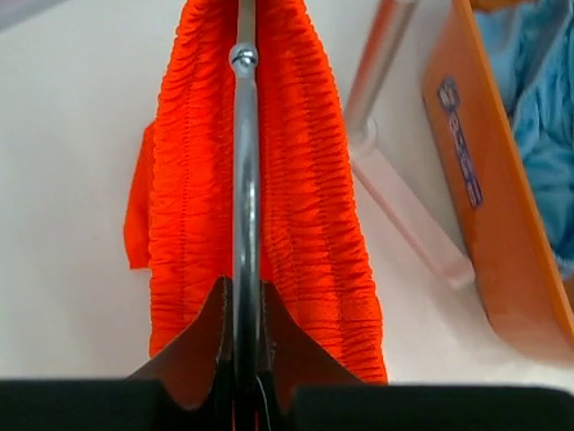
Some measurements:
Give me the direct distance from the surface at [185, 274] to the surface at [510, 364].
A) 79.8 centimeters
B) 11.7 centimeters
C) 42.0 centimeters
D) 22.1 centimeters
C
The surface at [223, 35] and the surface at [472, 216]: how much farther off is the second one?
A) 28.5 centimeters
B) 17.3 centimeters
A
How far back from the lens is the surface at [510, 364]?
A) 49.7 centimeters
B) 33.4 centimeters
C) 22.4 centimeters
A
